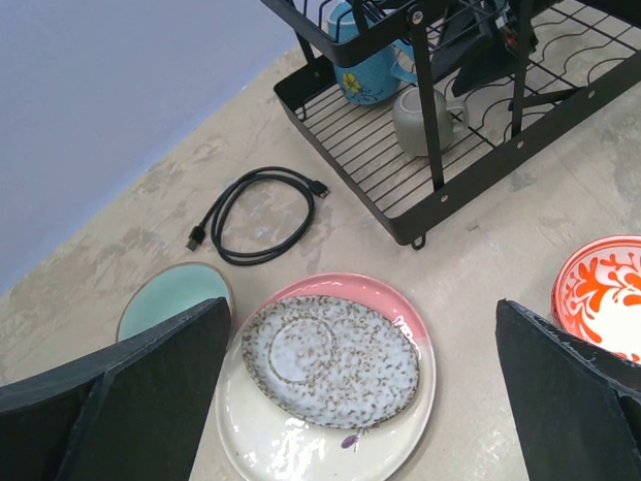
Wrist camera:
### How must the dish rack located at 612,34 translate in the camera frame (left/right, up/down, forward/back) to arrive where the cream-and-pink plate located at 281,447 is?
37.2 cm to the left; 43.2 cm down; 16.0 cm back

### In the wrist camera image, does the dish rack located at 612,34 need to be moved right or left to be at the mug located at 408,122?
left

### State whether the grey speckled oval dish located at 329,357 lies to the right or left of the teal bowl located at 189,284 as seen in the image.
right

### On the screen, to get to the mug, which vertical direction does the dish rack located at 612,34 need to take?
down

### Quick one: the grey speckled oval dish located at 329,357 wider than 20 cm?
no

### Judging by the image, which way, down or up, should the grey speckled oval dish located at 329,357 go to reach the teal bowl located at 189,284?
up

